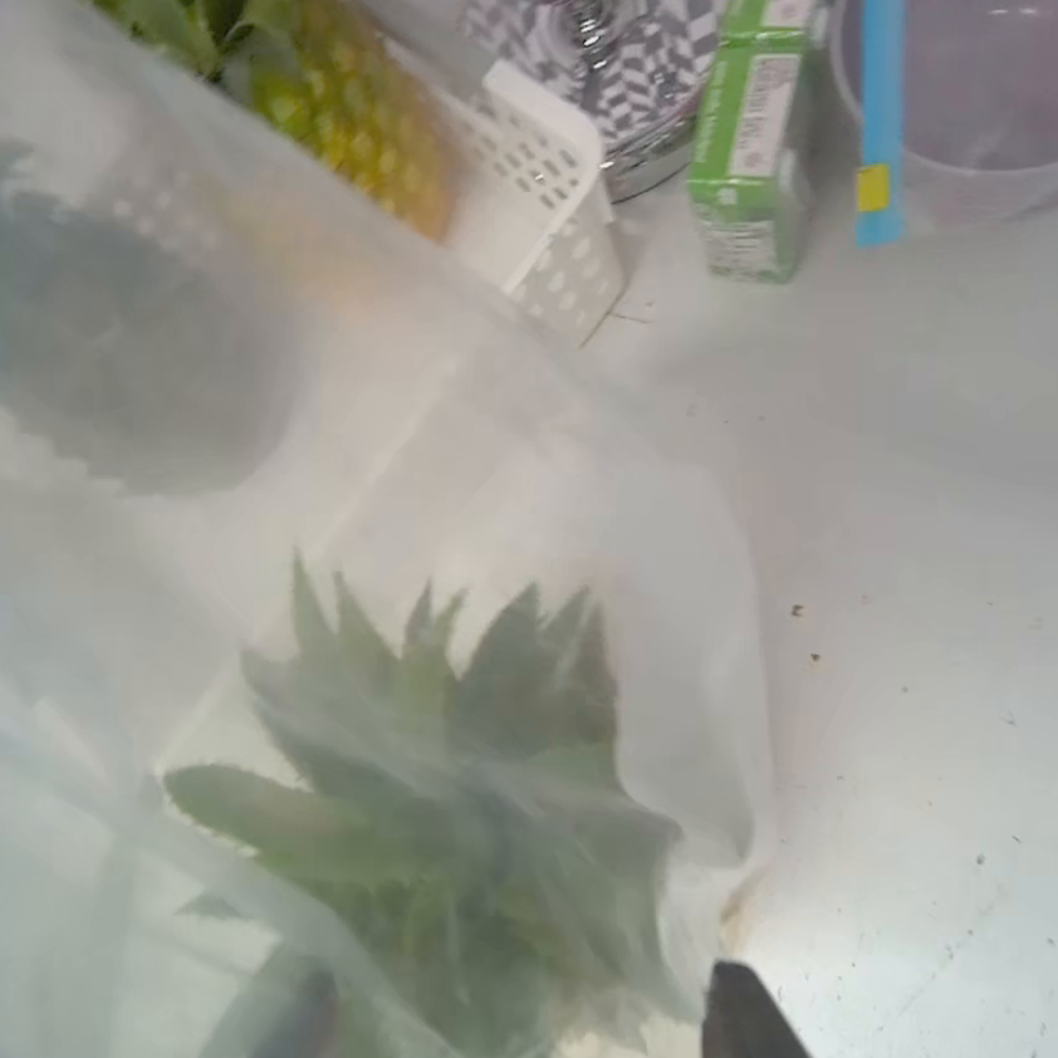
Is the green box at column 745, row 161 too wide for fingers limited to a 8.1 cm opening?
No
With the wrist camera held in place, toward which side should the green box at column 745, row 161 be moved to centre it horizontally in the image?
Left
